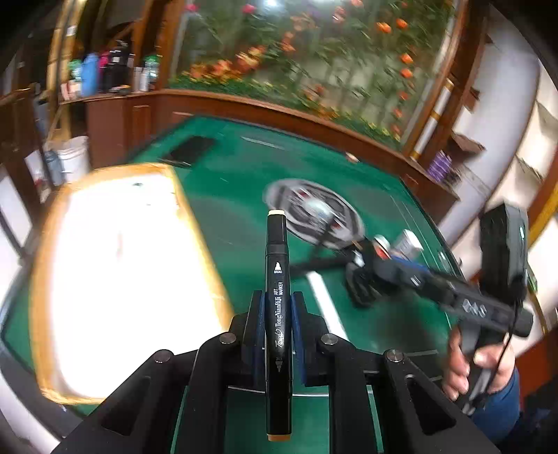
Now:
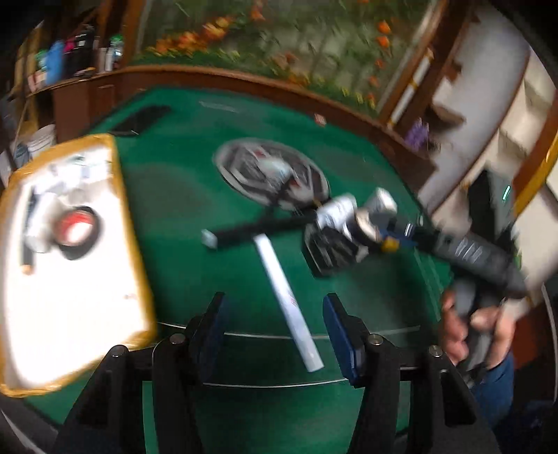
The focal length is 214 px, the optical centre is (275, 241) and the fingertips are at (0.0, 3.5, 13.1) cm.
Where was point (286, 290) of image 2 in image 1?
[334, 318]
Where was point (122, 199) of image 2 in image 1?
[195, 231]
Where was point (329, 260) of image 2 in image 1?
[366, 293]
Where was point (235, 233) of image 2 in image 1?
[291, 269]
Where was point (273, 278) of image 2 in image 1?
[322, 308]
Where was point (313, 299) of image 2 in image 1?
[354, 326]
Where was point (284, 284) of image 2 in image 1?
[332, 313]
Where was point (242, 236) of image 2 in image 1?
[296, 272]
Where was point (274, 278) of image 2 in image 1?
[323, 308]
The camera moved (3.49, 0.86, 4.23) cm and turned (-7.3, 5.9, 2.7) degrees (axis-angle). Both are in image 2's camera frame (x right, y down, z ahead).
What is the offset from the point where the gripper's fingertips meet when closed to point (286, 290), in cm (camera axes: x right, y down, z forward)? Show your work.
Same point in image 1: (334, 318)
Lens distortion: too large to triangulate
Depth by eye ~ 19.3 cm
Right of the camera = (x - centre x) * depth / focal length = (286 - 275) * 19.3 / 214 = 1.0 cm
Down from the camera = (y - centre y) * depth / focal length = (290 - 241) * 19.3 / 214 = 4.4 cm
From the fingertips = (right, down, depth) - fingertips = (1.0, 4.4, 19.3) - (0.0, 3.5, 13.1) = (1.0, 0.9, 6.2) cm
Is that point where the fingertips would close? no
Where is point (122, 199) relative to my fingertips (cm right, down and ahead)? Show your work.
Same point in image 1: (195, 231)
Lens distortion: too large to triangulate
Depth by eye ~ 15.3 cm
Right of the camera ~ -13.6 cm
Down from the camera ~ -3.8 cm
From the fingertips = (right, down, depth) - fingertips = (-13.6, -3.8, 15.3) - (0.0, 3.5, 13.1) = (-13.6, -7.3, 2.2) cm
Is that point where the fingertips would close? no
